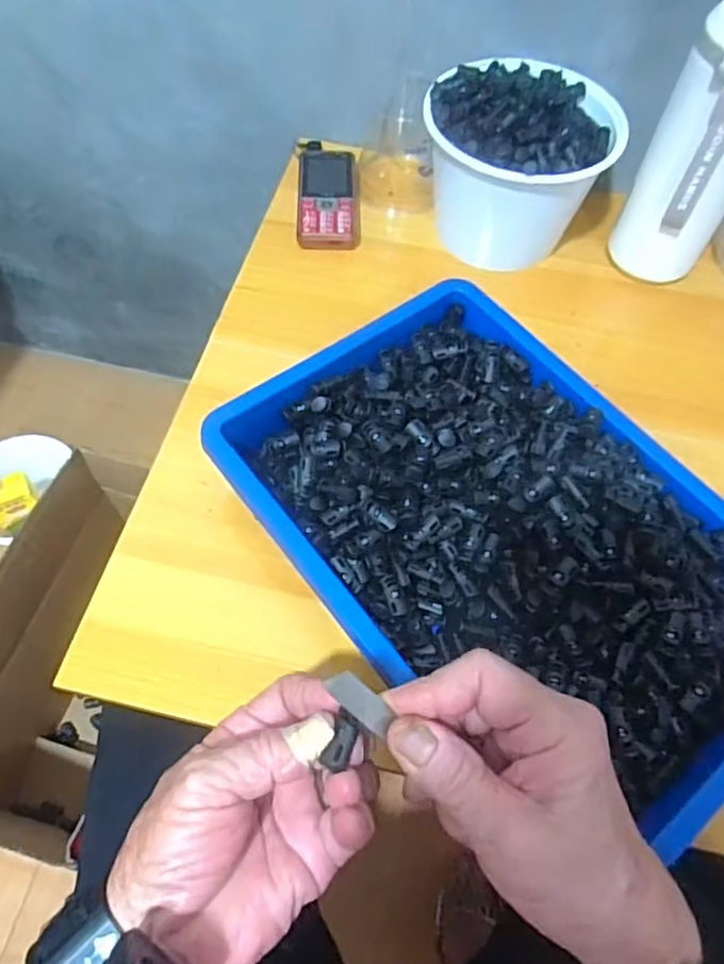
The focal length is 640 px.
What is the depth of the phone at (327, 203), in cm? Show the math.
Opposite edges: (320, 146), (320, 249)
True span parallel to the image plane ≈ 10.2 cm
Apparent span = 249 - 146 = 103 px
Depth = focal length × true span / apparent span = 640 × 10.2 / 103 = 63.4 cm
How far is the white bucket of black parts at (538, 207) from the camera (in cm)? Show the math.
Opposite edges: (425, 127), (628, 127)
True span parallel to the image plane ≈ 18.6 cm
Apparent span = 628 - 425 = 203 px
Depth = focal length × true span / apparent span = 640 × 18.6 / 203 = 58.6 cm
